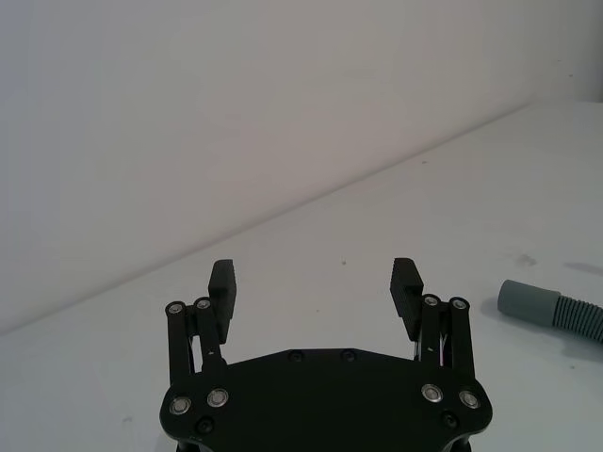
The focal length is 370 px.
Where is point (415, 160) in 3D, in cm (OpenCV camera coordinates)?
(21.3, -12.4, 68.2)

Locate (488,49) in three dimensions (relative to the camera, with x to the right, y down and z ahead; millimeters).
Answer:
(361, -342, 704)

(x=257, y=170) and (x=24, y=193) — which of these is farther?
(x=257, y=170)

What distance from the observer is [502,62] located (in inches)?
29.30

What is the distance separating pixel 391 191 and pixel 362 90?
0.16 m

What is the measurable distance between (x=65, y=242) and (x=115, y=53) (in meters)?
0.20

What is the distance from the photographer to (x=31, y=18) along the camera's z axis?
31.6cm

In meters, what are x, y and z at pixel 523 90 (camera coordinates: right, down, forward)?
(0.501, -0.308, 0.825)

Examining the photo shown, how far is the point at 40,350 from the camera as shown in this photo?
38.0 cm

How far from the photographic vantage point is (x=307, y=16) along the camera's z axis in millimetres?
469

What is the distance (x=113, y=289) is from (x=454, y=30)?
0.67 metres

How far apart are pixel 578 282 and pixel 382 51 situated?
41.2 cm

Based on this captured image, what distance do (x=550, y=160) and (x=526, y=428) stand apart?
51.7 cm

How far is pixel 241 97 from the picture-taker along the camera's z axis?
0.45 meters

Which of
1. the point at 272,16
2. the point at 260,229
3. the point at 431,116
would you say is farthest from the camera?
the point at 431,116

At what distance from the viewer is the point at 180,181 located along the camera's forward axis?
0.45m

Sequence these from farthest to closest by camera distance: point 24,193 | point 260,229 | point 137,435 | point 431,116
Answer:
point 431,116 → point 260,229 → point 24,193 → point 137,435

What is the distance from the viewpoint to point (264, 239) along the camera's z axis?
1.689ft

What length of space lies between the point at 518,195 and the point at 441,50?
291mm

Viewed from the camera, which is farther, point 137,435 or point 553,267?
point 553,267

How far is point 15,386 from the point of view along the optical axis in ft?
1.13

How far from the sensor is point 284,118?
1.644ft

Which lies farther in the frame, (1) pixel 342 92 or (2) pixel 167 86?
(1) pixel 342 92
